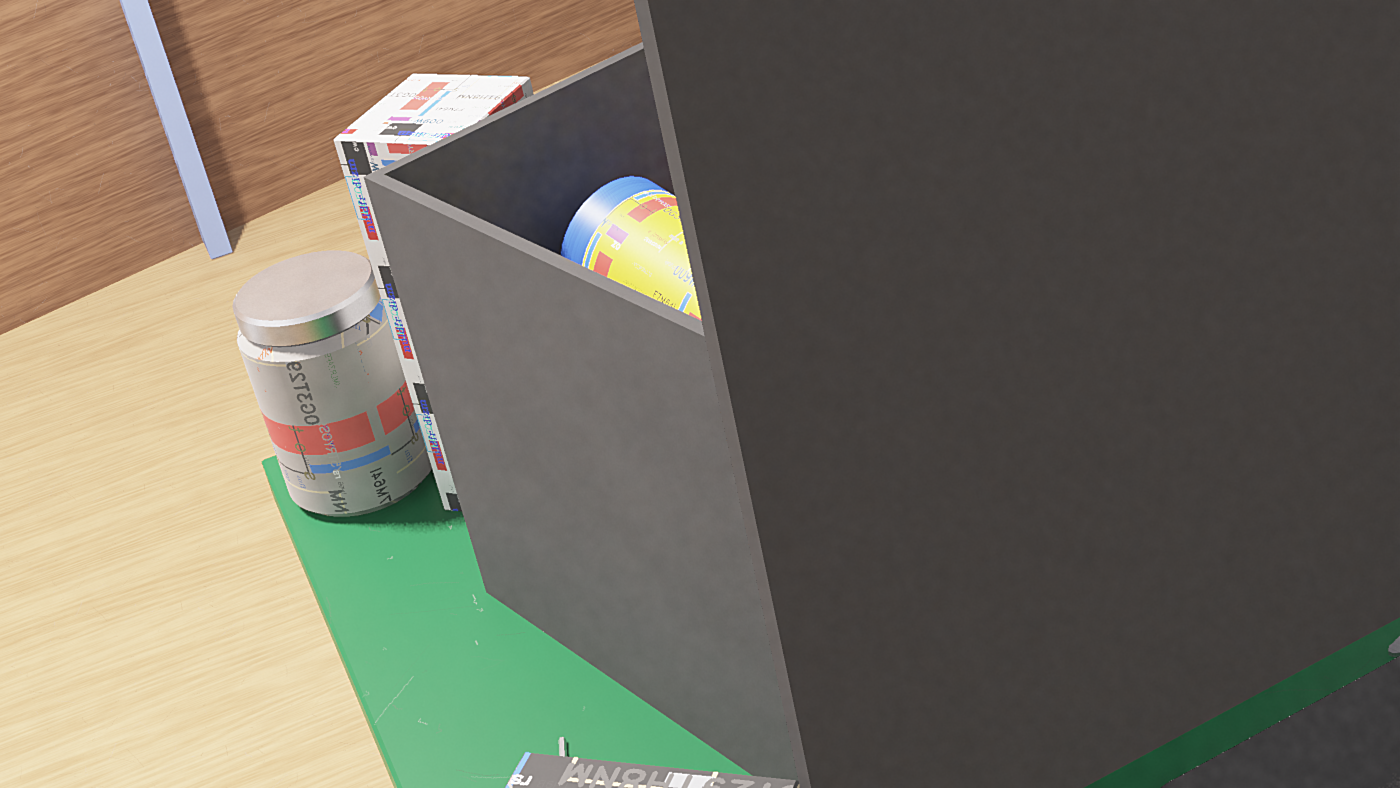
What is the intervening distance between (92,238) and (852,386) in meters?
2.828

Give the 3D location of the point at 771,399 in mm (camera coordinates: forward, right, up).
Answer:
(527, 18, -1)

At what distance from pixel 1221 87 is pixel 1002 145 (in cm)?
6.9

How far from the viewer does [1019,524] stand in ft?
1.918

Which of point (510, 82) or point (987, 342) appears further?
point (510, 82)

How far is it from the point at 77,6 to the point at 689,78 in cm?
277.2

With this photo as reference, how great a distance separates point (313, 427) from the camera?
104.3cm

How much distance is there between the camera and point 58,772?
224.2 centimetres

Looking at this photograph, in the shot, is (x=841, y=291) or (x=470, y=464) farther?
(x=470, y=464)

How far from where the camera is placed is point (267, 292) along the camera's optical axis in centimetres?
104.5

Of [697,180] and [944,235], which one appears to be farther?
[944,235]

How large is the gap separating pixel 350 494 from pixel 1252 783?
478mm

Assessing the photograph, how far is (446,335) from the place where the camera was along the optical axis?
89.5 centimetres

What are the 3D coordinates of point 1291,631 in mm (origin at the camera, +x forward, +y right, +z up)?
(658, 183, -74)

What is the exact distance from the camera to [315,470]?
1.058m

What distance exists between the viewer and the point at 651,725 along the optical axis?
0.897 meters

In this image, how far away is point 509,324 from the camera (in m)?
0.841
